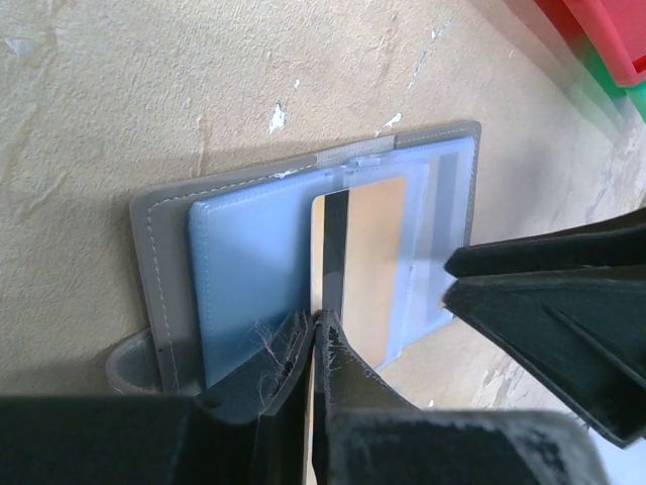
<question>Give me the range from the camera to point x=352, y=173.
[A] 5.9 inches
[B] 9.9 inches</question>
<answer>A</answer>
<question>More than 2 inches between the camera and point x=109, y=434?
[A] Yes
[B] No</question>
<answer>B</answer>
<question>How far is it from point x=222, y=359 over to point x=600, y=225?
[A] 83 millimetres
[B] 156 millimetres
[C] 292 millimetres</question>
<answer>B</answer>
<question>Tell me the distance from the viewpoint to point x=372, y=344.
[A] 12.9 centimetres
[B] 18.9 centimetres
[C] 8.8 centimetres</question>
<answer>B</answer>
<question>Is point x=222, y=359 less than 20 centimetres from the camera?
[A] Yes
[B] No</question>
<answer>A</answer>
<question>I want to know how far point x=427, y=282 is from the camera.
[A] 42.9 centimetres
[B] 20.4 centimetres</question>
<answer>B</answer>
